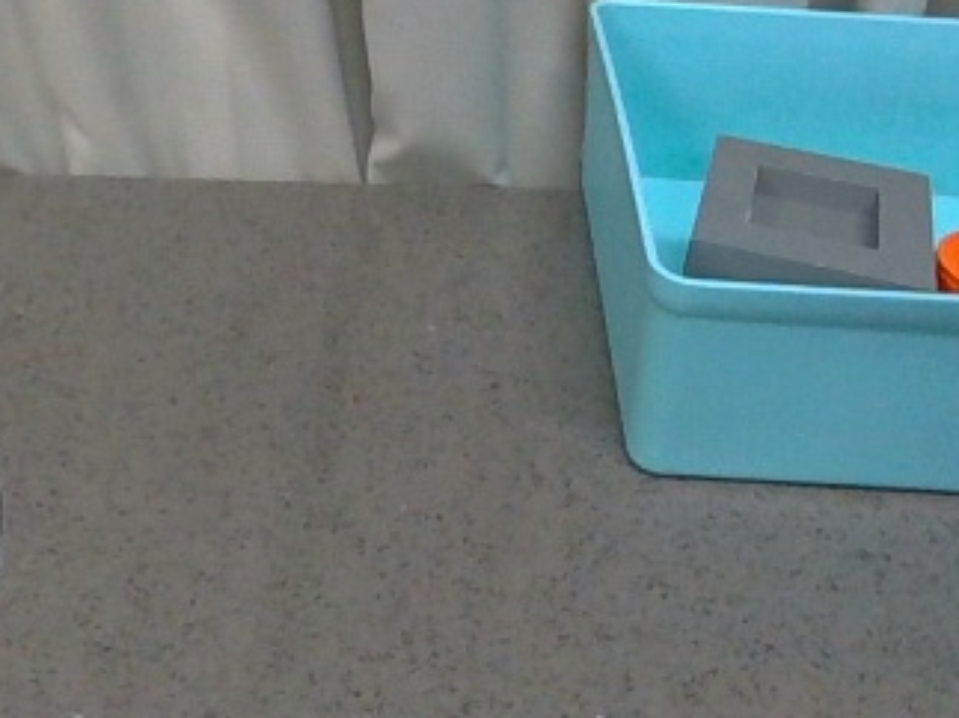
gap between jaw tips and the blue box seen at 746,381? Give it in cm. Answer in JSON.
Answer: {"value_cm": 35.3}
